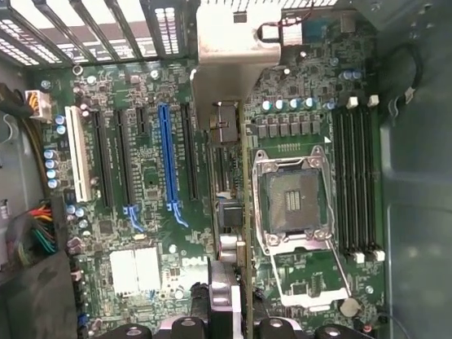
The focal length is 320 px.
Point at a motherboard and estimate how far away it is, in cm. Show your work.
Position in the image: (132, 166)
Edges: (63, 196), (379, 169)
Apparent size = √((379 - 63)² + (196 - 169)²) = 317 px
Real size ≈ 30.6 cm
Distance from the camera = focal length · real size / apparent size = 320 · 30.6 / 317 = 30.9 cm
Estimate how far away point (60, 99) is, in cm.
29.4
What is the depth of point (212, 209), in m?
0.306
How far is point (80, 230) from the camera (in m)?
0.305
